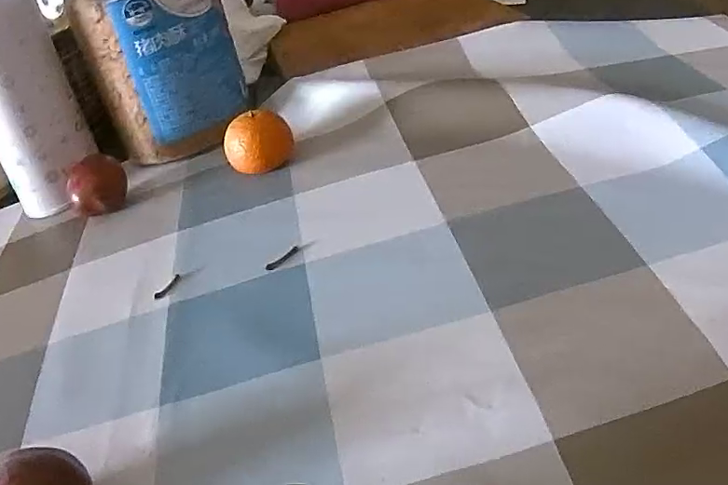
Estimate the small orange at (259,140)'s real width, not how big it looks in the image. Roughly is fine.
4 cm
